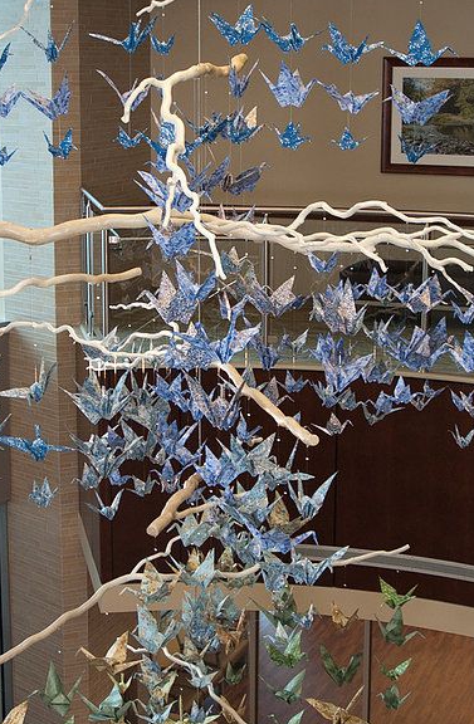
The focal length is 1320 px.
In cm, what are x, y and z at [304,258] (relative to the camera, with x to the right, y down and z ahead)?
(46, -71, 904)

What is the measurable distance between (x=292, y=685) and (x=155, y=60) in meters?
8.90

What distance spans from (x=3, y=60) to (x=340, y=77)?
7.94 m

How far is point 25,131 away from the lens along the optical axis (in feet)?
29.4

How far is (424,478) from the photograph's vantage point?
27.7ft

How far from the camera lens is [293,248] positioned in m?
3.45

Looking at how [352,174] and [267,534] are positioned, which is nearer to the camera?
[267,534]

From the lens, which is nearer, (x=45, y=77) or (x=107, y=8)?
(x=45, y=77)

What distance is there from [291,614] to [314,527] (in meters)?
5.49

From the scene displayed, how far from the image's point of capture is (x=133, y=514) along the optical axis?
29.9 ft

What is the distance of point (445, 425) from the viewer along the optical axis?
328 inches

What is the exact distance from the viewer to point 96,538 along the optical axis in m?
9.27

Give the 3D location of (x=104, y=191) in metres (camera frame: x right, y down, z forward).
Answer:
(-1.02, -1.31, 10.12)

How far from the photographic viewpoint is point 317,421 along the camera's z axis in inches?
341

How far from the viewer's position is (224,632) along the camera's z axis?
339 cm

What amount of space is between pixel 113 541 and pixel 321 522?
149 centimetres

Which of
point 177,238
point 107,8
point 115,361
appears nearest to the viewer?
point 177,238

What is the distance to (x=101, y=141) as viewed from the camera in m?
10.0

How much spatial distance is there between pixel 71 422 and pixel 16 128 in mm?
2066

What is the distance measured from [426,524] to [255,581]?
522 cm

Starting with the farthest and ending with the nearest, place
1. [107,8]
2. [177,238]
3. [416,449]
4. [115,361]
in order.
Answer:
[107,8], [416,449], [115,361], [177,238]

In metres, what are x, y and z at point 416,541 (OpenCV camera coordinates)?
(1.16, 1.15, 8.56)

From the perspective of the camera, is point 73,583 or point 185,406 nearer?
point 185,406
